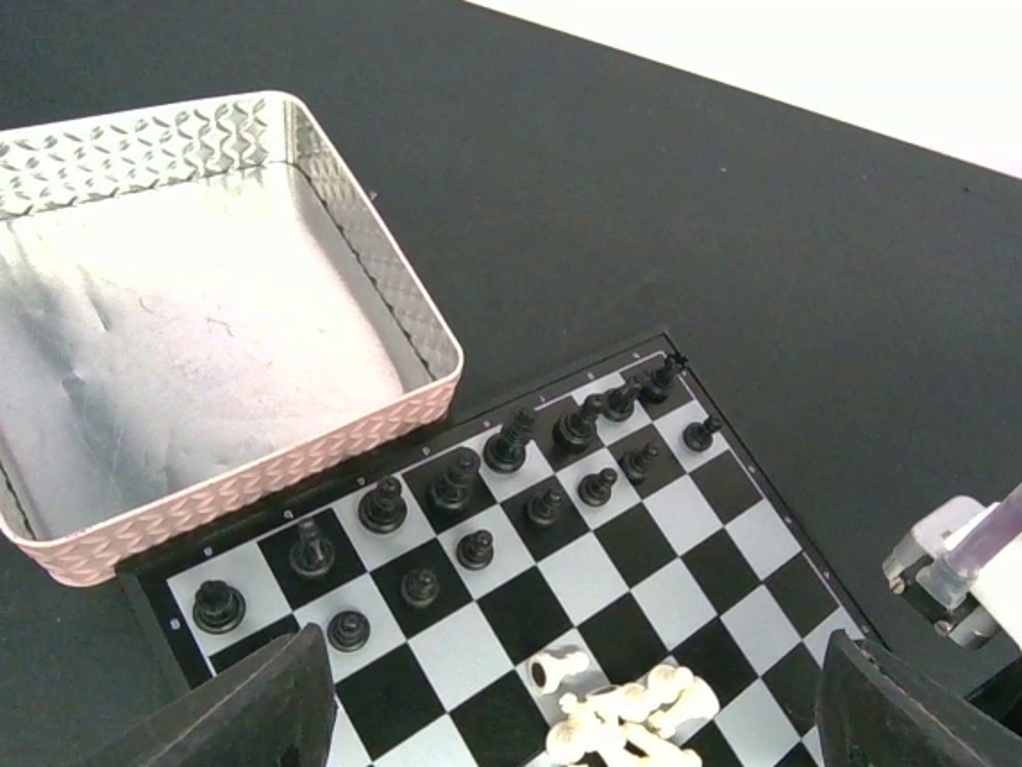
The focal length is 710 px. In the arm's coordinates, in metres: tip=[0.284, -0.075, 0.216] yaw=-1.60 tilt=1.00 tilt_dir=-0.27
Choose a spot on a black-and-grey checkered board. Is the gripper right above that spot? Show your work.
Black-and-grey checkered board: at (688, 573)
Where the gripper would land: (401, 765)
Gap right in the picture ≈ 0.122 m
Gap up in the picture ≈ 0.086 m
Picture right, in the arm's axes = (cos(yaw), sin(yaw)) = (cos(-1.60), sin(-1.60)) = (-0.029, -1.000)
Picture up, in the arm's axes = (-sin(yaw), cos(yaw)) = (1.000, -0.029)
Move = gap right * picture right + gap up * picture up = 0.122 * (-0.029, -1.000) + 0.086 * (1.000, -0.029) = (0.082, -0.124) m
New position = tip + move = (0.284, -0.075) + (0.082, -0.124) = (0.366, -0.199) m
Length of the move = sqrt(0.082^2 + (-0.124)^2) = 0.149 m
Lined up (within 0.02 m)? 0.149 >= 0.02, so no
